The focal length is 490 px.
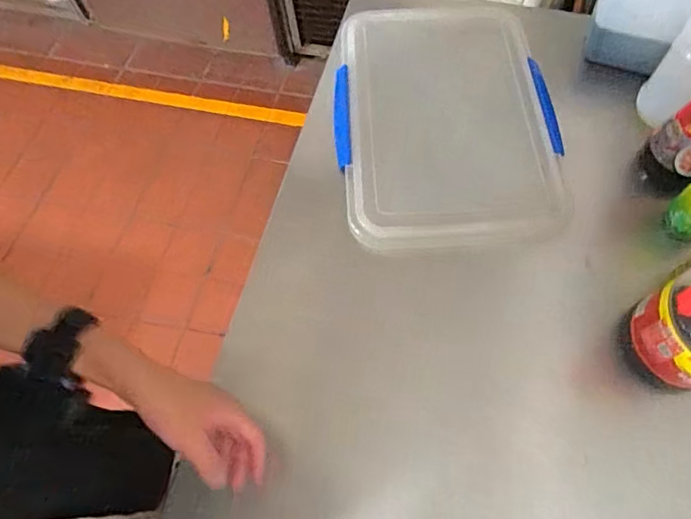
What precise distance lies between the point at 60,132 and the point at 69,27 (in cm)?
40.9

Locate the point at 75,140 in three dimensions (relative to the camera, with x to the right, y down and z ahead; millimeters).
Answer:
(-1030, -470, 2023)

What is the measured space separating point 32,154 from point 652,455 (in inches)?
87.41

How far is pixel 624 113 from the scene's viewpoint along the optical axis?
0.733m

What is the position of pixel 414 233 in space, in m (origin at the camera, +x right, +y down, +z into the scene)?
(0.094, -0.036, 0.643)

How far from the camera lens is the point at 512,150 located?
710 millimetres

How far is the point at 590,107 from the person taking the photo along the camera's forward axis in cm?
77.6

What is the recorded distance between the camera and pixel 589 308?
24.65 inches

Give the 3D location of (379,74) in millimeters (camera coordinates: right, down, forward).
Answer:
(58, -311, 803)

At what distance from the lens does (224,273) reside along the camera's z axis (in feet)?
5.203

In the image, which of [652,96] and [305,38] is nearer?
[652,96]

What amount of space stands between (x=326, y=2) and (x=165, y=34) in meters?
0.654

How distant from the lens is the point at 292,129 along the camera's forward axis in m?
1.844

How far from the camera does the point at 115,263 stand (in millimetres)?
1703

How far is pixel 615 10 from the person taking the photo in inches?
27.73

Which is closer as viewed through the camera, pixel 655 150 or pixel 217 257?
pixel 655 150

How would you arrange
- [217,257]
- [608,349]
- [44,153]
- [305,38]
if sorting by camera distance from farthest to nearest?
[44,153], [305,38], [217,257], [608,349]

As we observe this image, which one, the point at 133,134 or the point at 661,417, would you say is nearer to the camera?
the point at 661,417

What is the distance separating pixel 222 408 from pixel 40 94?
2.092m

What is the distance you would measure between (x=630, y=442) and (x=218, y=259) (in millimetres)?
1305

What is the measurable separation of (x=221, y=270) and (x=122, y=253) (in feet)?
1.249

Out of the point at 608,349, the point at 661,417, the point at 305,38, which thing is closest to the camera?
the point at 661,417

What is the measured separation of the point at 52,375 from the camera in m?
0.443
